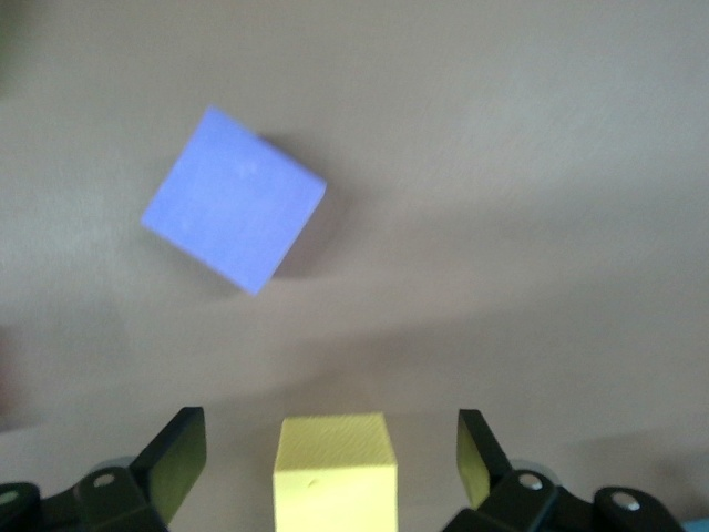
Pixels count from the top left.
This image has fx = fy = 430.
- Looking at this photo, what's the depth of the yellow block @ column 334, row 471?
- Depth: 8.3 in.
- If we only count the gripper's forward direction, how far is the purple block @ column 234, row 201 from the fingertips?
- That'd be 1.3 in.
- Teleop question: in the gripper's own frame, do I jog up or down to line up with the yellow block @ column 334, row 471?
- For pointing at the yellow block @ column 334, row 471, the required vertical shift in the gripper's own frame is down.
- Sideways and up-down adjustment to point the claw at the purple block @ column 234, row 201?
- I'd say 1.7 in to the left and 3.6 in up.
